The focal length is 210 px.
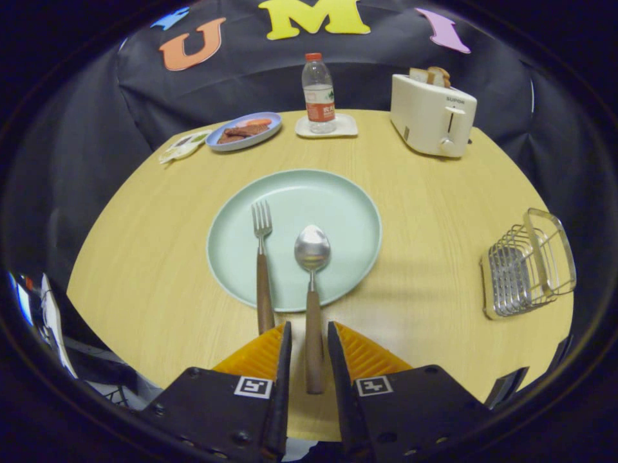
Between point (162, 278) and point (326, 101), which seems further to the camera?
point (326, 101)

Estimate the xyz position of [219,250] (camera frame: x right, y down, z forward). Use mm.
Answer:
(-111, 26, 239)

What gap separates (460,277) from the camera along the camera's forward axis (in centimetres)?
18.9

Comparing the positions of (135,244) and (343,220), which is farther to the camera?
(135,244)

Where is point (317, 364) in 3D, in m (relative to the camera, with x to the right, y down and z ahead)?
(0.006, 0.109, 0.119)

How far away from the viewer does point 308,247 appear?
0.706ft

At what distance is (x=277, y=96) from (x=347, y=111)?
268mm

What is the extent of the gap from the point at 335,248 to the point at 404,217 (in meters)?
0.11

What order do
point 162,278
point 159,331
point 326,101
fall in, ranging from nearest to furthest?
1. point 159,331
2. point 162,278
3. point 326,101

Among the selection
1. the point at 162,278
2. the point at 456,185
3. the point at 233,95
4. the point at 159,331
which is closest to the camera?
the point at 159,331

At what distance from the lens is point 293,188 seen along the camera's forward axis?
0.29m

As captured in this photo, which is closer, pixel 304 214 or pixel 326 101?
pixel 304 214

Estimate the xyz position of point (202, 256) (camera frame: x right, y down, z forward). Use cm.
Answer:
(-14.5, 3.8, 25.4)

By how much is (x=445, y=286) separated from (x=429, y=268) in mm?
32

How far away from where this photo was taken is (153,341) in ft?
0.57

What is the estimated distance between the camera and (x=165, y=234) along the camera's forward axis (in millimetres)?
291

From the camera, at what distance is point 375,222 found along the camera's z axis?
22.8 cm

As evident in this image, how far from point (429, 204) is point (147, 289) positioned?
44.3cm

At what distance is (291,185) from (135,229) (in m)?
0.34

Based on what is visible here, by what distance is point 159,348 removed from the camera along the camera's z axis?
6.64 inches

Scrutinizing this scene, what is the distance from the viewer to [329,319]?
0.19 meters

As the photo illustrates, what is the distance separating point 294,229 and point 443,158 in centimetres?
34.3

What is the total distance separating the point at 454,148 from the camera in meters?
0.28
